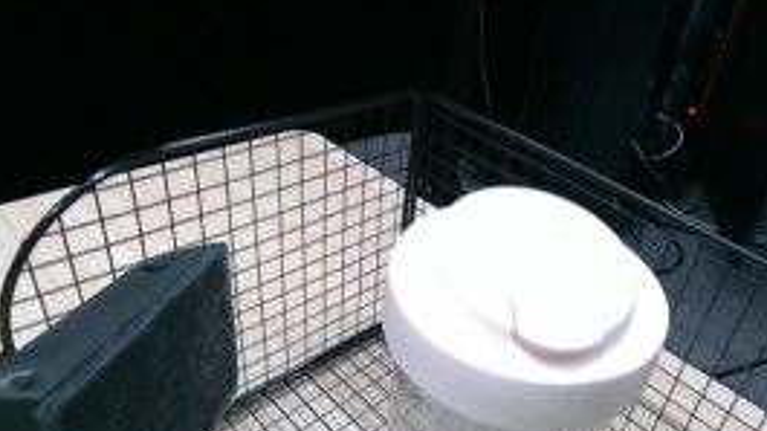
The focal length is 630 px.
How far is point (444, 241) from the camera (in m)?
0.182
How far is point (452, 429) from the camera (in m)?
0.181
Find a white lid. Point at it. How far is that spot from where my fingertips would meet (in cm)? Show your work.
Where the fingertips would meet: pixel (514, 256), depth ≈ 11.2 cm
White lid: pixel (528, 313), depth ≈ 16.0 cm
Ahead = object depth - fingertip depth = 16.0 - 11.2 = 4.8 cm
Right of the fingertips ≈ 0.7 cm
Down from the fingertips ≈ 1.7 cm
Total distance = √(ahead² + right² + down²) = √(4.8² + 0.7² + 1.7²) = 5.1 cm
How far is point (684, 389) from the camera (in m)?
0.403
